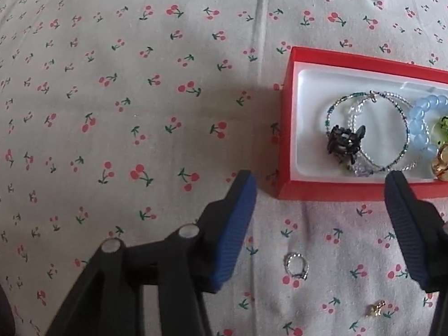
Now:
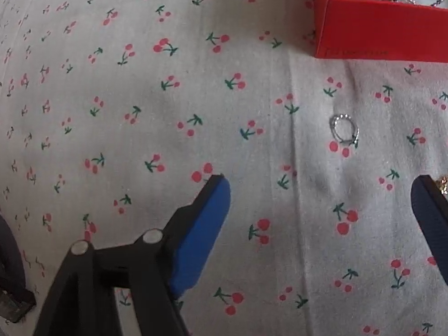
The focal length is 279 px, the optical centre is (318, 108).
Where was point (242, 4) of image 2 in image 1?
[211, 139]
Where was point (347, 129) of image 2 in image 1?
[299, 265]
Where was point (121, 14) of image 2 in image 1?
[99, 123]
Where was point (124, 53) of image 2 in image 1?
[104, 171]
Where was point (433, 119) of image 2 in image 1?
[376, 256]
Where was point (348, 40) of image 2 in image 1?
[305, 197]
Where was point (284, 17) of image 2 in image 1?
[250, 157]
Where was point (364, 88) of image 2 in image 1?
[317, 231]
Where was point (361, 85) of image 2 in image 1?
[314, 227]
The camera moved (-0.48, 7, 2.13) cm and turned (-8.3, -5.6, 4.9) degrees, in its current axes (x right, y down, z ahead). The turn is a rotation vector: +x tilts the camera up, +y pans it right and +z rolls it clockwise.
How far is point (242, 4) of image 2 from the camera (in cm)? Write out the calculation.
In image 1: (211, 139)
Lens distortion: too large to triangulate
Depth ≈ 17.4 cm
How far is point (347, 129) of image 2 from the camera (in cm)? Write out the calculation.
In image 1: (299, 265)
Lens distortion: too large to triangulate
Depth ≈ 15.9 cm
